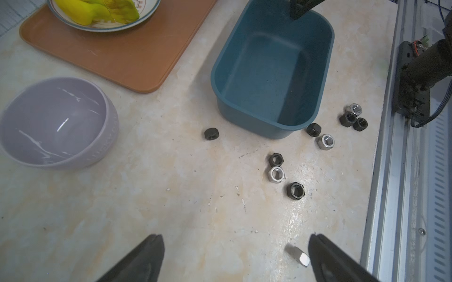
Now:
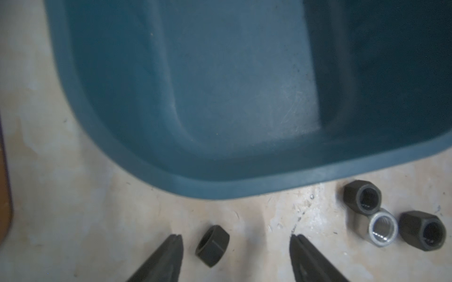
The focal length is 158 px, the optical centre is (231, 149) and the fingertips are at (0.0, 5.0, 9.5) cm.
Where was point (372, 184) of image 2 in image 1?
[281, 156]
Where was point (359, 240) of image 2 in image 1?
[267, 180]
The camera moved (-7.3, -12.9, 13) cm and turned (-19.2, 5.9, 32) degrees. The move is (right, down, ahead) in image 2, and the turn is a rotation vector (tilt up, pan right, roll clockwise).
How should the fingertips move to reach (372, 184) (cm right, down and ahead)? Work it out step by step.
Match in image 1: (281, 156)
Lens distortion: small
Without the rotation = (281, 156) rotated by (19.2, -5.9, -32) degrees = (248, 80)
Shift in x = 248 - 372 = -124 px
Pixels from centre = 248 - 231 = 17 px
Depth = (focal length * move right - pixels from centre * move ahead) / shift = (158 * (-7.3) - 17 * 13) / (-124) = (-1153.4 - 221) / (-124) = -1374.4 / (-124) = 11.1 cm
Right of the camera = (x - centre x) * depth / focal length = (372 - 231) * 11.1 / 158 = 9.9 cm
Down from the camera = (y - centre y) * depth / focal length = (184 - 149) * 11.1 / 158 = 2.5 cm
From the fingertips = (right, down, depth) - fingertips = (9.9, 2.5, 11.1) - (0.0, 5.0, 9.5) = (9.9, -2.5, 1.6) cm
Between the fingers? no
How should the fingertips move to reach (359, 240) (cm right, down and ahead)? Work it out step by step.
Match in image 1: (267, 180)
Lens distortion: small
Without the rotation = (267, 180) rotated by (19.2, -5.9, -32) degrees = (247, 110)
Shift in y = 110 - 240 = -130 px
Pixels from centre = 110 - 149 = -39 px
Depth = (focal length * move down - pixels from centre * move ahead) / shift = (158 * (-12.9) - (-39) * 13) / (-130) = (-2038.2 - (-507)) / (-130) = -1531.2 / (-130) = 11.8 cm
Right of the camera ≈ 9.6 cm
Down from the camera ≈ 6.4 cm
From the fingertips = (right, down, depth) - fingertips = (9.6, 6.4, 11.8) - (0.0, 5.0, 9.5) = (9.6, 1.4, 2.3) cm
Between the fingers? no
